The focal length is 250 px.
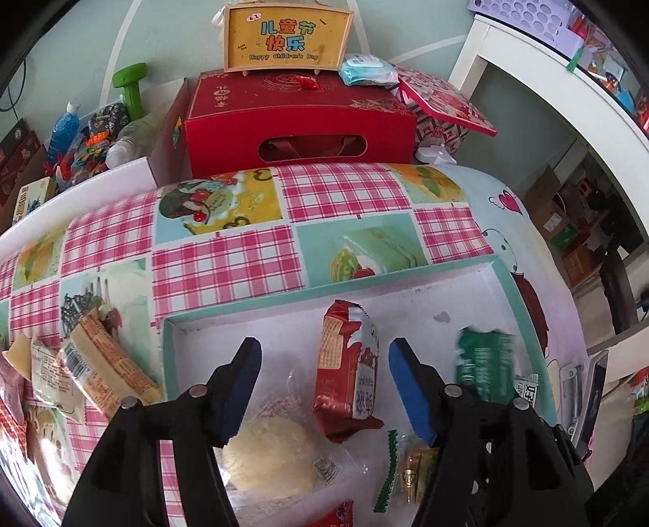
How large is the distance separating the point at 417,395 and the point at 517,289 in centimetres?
18.8

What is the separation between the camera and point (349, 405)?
12.3cm

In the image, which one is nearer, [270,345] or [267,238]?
[270,345]

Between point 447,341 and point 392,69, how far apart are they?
424 mm

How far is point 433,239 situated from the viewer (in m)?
0.233

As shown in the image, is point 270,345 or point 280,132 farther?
point 280,132

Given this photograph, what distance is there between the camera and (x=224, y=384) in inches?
3.10

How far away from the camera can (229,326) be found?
167 millimetres

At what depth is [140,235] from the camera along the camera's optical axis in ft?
0.582

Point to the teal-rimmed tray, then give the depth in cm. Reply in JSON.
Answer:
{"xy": [523, 308], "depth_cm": 18.0}

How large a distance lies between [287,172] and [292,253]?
0.305ft

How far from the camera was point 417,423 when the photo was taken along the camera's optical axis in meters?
0.076

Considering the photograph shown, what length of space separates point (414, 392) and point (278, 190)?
19.9 centimetres

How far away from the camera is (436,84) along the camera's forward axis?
0.352 metres

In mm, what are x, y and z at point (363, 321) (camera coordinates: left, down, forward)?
(-25, 27, 156)

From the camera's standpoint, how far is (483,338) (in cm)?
13.1

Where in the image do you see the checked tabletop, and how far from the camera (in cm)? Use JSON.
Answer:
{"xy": [227, 275], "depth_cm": 18.4}

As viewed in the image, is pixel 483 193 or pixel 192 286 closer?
pixel 192 286

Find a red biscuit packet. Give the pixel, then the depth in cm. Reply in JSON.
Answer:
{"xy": [349, 365], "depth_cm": 13.6}

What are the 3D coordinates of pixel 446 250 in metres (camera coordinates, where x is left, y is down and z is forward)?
(-0.127, -0.029, 0.234)
